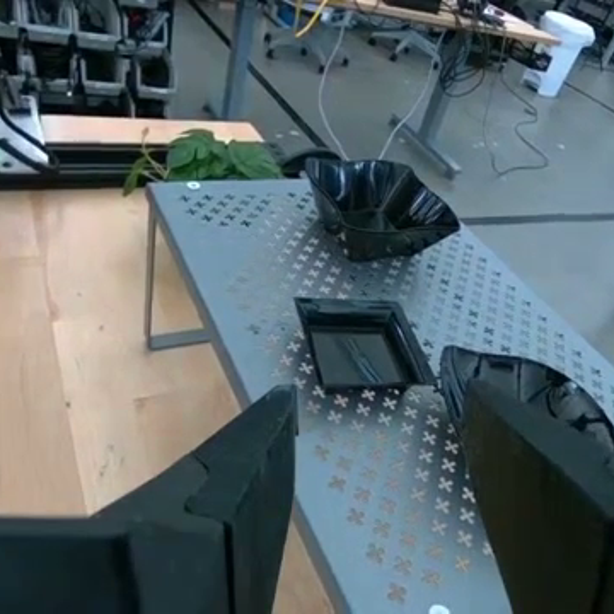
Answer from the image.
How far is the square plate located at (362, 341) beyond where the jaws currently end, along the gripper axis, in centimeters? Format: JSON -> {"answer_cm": 17.7}
